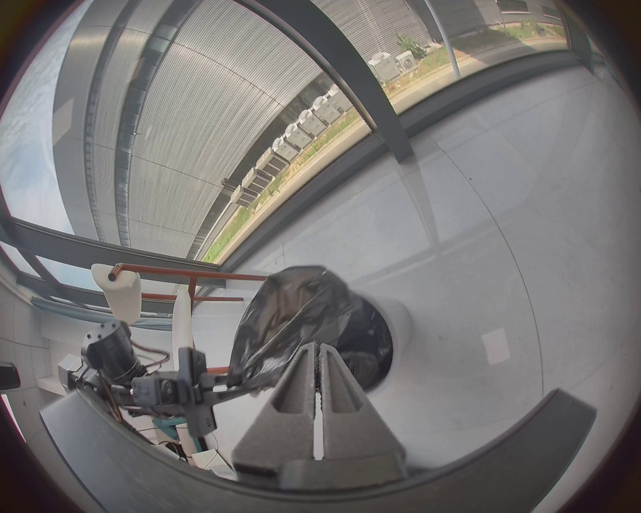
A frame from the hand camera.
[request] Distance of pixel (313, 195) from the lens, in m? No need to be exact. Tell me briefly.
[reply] Around 0.72 meters.
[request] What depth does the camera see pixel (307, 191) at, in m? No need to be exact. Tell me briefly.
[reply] Estimated at 0.74 meters.
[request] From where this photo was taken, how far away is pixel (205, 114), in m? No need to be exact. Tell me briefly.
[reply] Roughly 0.40 meters.
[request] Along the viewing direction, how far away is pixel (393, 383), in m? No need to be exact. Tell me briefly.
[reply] Somewhere near 0.42 meters.
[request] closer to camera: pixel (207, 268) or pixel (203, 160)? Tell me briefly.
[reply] Going with pixel (203, 160).
